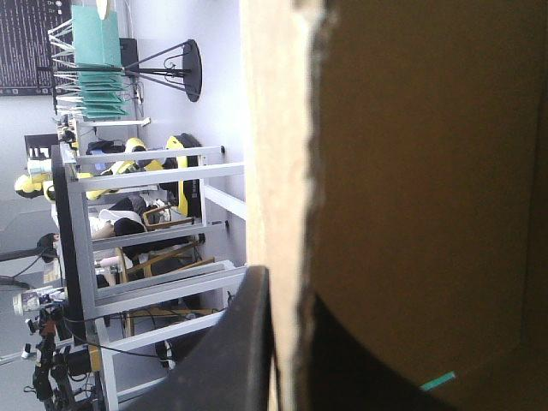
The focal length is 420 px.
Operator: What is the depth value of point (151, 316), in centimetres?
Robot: Depth: 266 centimetres.
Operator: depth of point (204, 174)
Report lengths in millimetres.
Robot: The camera is 2020 millimetres from point (204, 174).
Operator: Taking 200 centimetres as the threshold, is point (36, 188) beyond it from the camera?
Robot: yep
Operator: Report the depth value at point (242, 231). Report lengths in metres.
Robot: Depth: 2.64 metres.
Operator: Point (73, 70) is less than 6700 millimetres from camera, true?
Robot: yep
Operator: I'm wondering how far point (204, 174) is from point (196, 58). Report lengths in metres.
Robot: Roughly 1.57 metres in a straight line.
